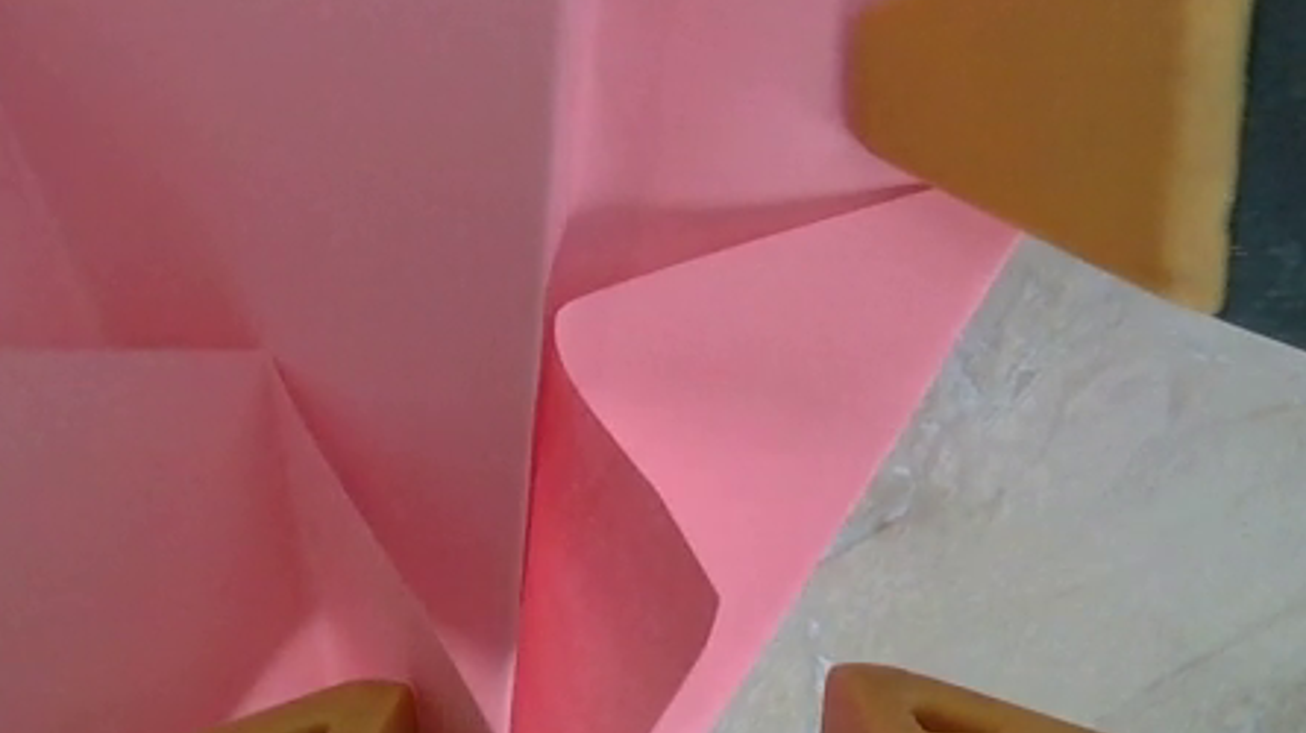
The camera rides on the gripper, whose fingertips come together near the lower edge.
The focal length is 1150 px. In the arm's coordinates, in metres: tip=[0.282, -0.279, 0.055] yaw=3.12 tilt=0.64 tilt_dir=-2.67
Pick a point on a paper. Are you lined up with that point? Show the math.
Paper: at (262, 136)
Going straight down, the gripper lands at: (482, 618)
Offset right in the image ≈ -0.019 m
Offset up in the image ≈ 0.047 m
Image right, in the arm's axes = (cos(yaw), sin(yaw)) = (cos(3.12), sin(3.12)) = (-1.000, 0.022)
Image up, in the arm's axes = (-sin(yaw), cos(yaw)) = (-0.022, -1.000)
Move = offset right · image right + offset up · image up = -0.019 · (-1.000, 0.022) + 0.047 · (-0.022, -1.000) = (0.018, -0.047) m
Target = tip + move = (0.282, -0.279) + (0.018, -0.047) = (0.300, -0.326) m
Distance to move = √(0.018² + (-0.047)²) = 0.050 m
Lined up (within 0.02 m)? 0.050 ≥ 0.02, so no
